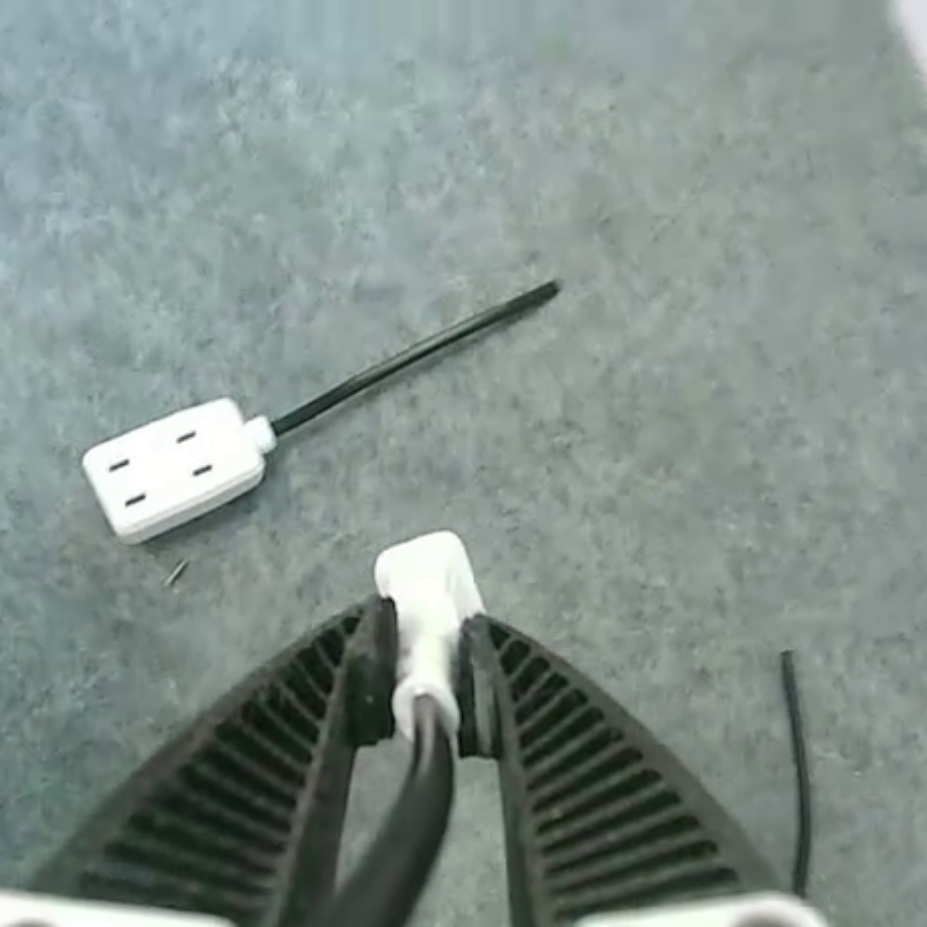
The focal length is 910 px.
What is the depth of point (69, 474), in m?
0.296
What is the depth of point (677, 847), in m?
0.086
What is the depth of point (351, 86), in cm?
36.3
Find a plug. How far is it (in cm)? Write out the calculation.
Location: (156, 476)
Edge pixels: (100, 502), (270, 425)
Size in pixels = √((270 - 100)² + (502 - 425)²) = 187 px
True size ≈ 5.7 cm
Distance = focal length × true size / size in pixels = 910 × 5.7 / 187 = 27.7 cm
